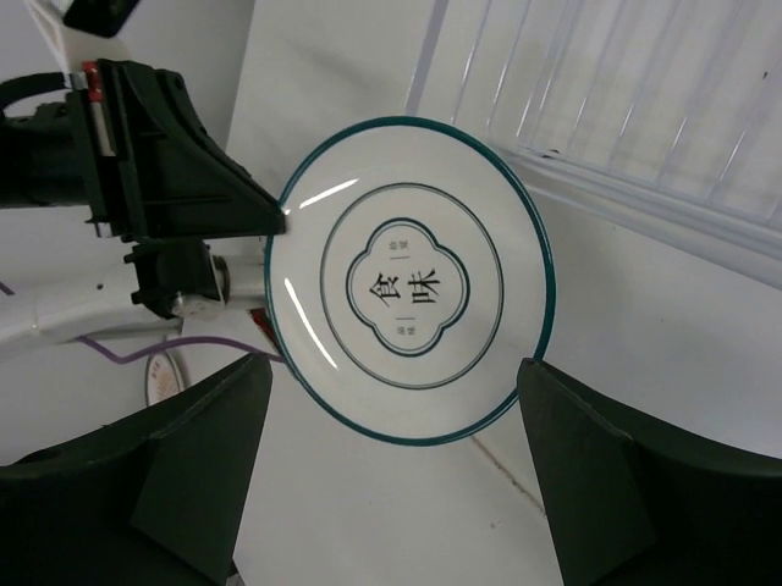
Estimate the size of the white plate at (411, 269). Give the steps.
True size ≈ 17.9 cm
Edge pixels: (396, 117), (423, 443)
Apparent size = √((423 − 396)² + (443 − 117)²) = 327 px
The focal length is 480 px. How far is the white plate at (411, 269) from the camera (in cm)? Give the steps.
Distance = focal length × true size / apparent size = 480 × 17.9 / 327 = 26.3 cm
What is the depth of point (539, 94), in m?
0.34
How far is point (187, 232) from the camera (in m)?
0.29
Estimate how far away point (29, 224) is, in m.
0.72
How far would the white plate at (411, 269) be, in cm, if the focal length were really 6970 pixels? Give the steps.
Distance = focal length × true size / apparent size = 6970 × 17.9 / 327 = 381.5 cm
